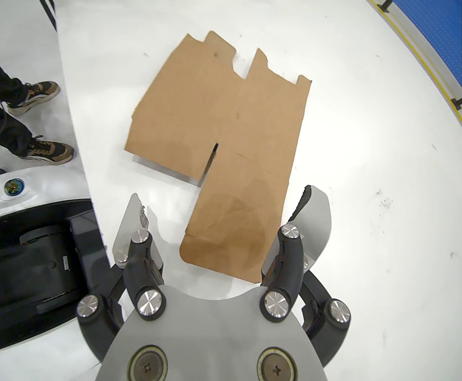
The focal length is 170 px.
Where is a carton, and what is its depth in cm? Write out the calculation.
Position in the image: (233, 107)
Endpoints: (130, 125), (289, 174)
Apparent span = √((289 - 130)² + (174 - 125)²) = 166 px
Real span ≈ 15.9 cm
Depth = focal length × real span / apparent span = 170 × 15.9 / 166 = 16.3 cm
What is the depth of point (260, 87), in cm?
19.4
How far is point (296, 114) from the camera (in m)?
0.197
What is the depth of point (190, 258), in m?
0.144
